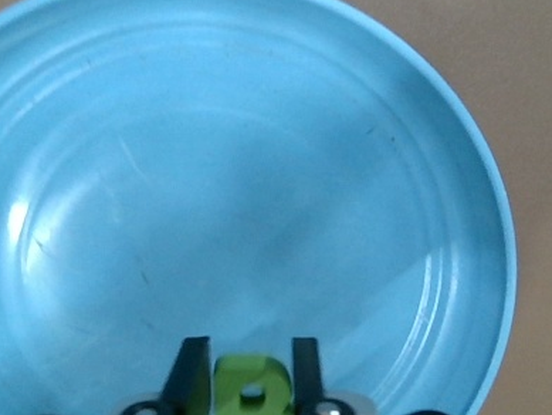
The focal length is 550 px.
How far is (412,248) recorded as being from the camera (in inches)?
7.22

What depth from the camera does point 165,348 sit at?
19.2cm

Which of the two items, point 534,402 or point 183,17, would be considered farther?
point 534,402

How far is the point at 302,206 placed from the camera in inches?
7.09

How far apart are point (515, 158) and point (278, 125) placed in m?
0.083

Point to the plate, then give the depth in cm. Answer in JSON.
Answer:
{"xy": [176, 182], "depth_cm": 17.6}

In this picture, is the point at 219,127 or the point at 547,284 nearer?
the point at 219,127

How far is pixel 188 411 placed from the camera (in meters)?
0.131

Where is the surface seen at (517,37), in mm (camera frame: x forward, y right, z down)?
(173, 78, -55)

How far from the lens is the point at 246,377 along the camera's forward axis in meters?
0.156

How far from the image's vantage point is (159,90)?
0.165 m

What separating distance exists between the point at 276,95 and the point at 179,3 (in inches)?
1.58

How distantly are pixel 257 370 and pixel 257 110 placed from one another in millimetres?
77

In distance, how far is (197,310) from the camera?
18.9cm

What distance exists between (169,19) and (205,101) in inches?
1.08

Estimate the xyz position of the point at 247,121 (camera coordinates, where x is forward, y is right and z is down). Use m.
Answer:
(0.171, -0.009, -0.027)

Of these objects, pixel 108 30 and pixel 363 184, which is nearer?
pixel 108 30

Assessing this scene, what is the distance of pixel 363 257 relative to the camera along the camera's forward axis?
185mm
